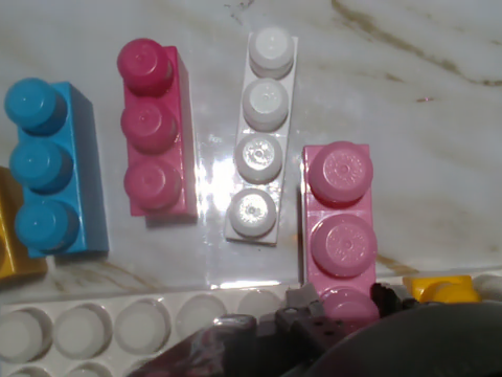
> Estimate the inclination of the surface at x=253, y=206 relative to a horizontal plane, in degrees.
4
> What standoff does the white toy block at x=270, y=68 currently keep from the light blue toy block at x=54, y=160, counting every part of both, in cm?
7.0
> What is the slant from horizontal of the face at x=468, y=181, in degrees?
0
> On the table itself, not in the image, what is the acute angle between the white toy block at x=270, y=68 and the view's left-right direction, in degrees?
83
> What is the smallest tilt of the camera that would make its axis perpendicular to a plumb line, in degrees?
82
